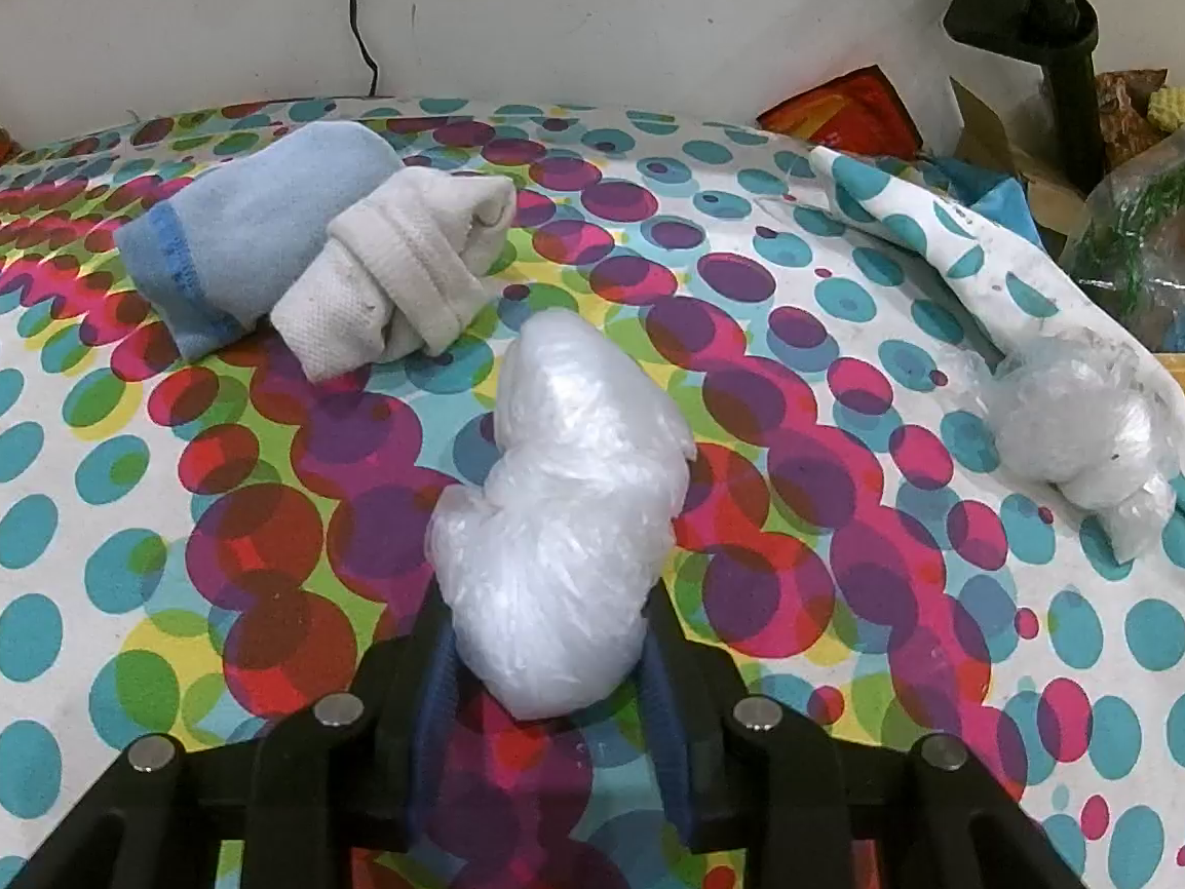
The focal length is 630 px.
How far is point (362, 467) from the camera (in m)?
0.151
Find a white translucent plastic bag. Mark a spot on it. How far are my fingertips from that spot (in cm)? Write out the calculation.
Where the fingertips would meet: pixel (547, 598), depth ≈ 12.9 cm
White translucent plastic bag: pixel (544, 559), depth ≈ 10.1 cm
Forward = object depth - fingertip depth = 10.1 - 12.9 = -2.8 cm
Right of the fingertips ≈ -0.1 cm
Down from the fingertips ≈ -1.5 cm
Distance = √(forward² + right² + down²) = √((-2.8)² + (-0.1)² + (-1.5)²) = 3.2 cm
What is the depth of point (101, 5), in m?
0.238
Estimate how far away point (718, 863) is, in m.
0.094
